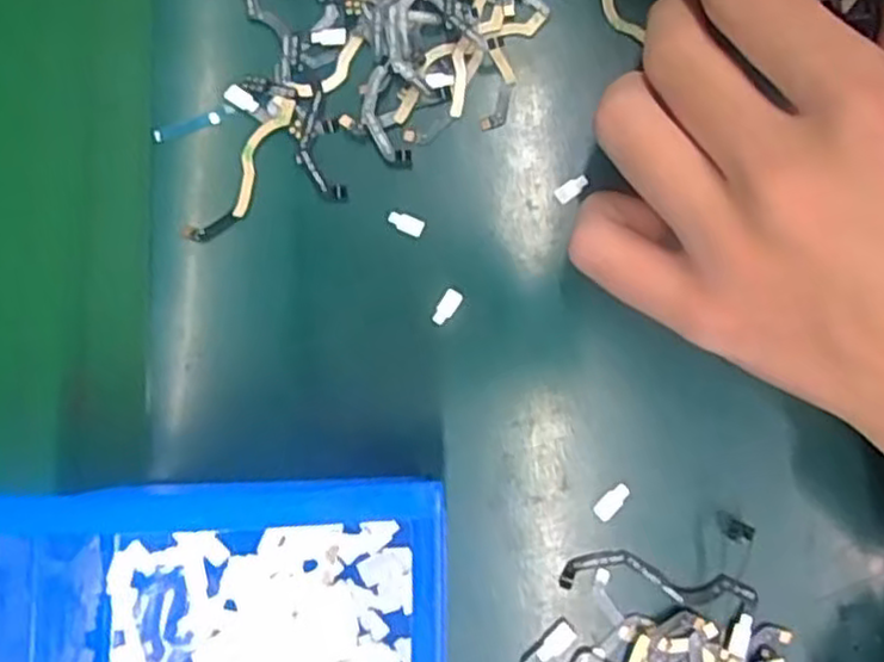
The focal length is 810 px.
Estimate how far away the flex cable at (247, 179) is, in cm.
24.0
